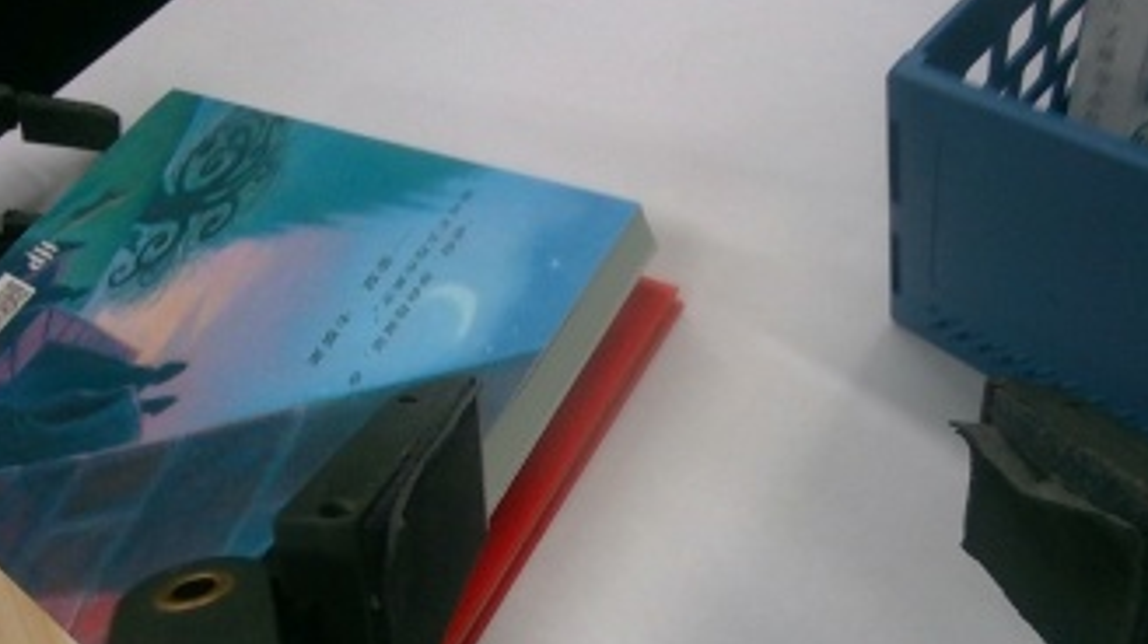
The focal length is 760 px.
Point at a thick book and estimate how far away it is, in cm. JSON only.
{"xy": [278, 267], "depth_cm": 23.8}
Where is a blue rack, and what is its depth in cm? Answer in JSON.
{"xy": [1125, 278], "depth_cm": 14.3}
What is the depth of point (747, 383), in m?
0.224
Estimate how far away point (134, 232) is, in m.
0.271
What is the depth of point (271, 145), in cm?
27.3
